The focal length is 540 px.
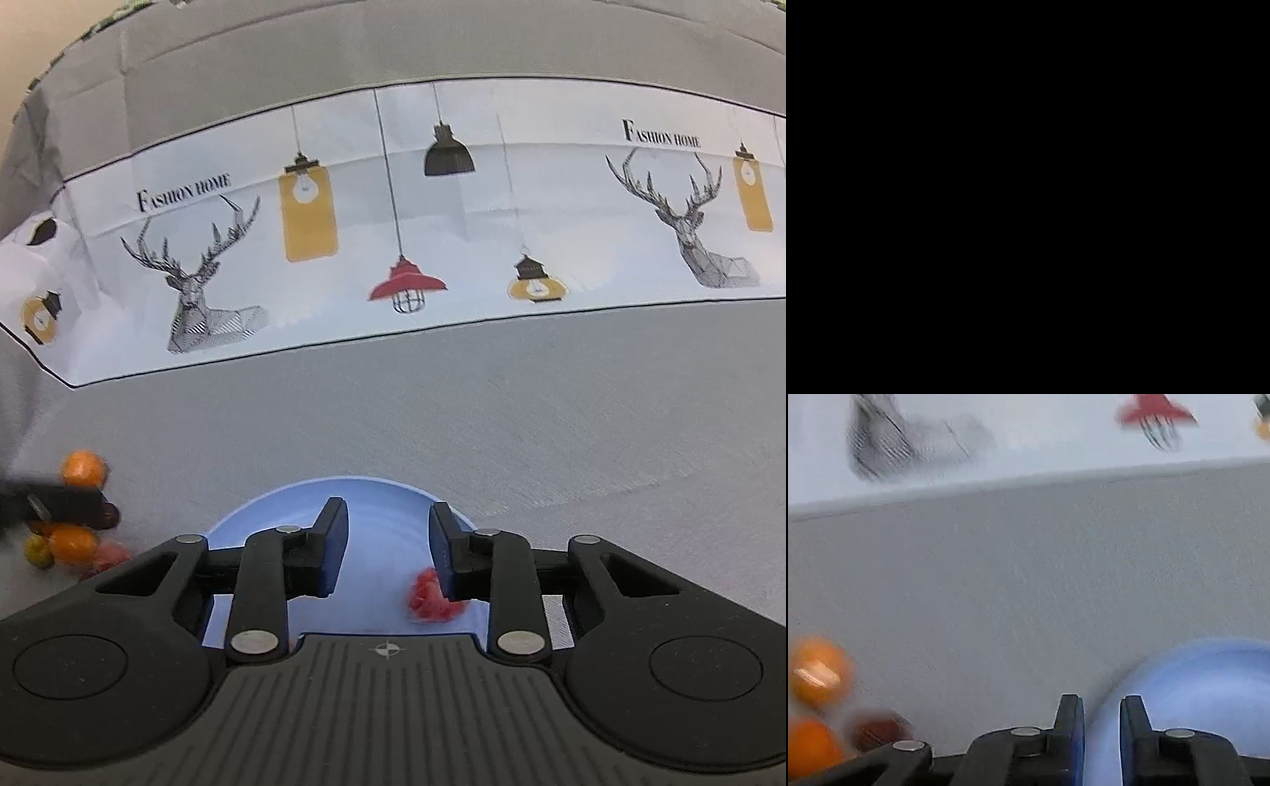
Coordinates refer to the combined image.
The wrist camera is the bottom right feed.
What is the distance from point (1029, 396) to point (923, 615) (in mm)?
231

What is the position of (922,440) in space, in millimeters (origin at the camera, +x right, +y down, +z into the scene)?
(-94, -126, 441)

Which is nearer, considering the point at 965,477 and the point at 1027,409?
the point at 965,477

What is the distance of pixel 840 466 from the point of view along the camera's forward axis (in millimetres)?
423

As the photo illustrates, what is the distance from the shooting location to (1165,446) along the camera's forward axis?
459 mm

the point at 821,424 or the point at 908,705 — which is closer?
the point at 908,705

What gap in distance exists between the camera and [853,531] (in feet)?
1.268

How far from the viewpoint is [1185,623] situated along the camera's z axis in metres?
0.352

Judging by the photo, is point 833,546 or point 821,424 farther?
point 821,424

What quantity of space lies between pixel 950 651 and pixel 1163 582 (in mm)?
157

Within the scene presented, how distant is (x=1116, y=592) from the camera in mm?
366

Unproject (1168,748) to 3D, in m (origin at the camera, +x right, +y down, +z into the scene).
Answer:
(0.028, 0.033, 0.104)

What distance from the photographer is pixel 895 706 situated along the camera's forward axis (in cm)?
30.7

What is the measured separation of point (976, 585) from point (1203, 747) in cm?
27.5

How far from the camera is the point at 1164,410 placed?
0.475 metres

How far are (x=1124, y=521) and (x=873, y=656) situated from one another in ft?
0.694

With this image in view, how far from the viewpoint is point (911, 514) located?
0.400 metres
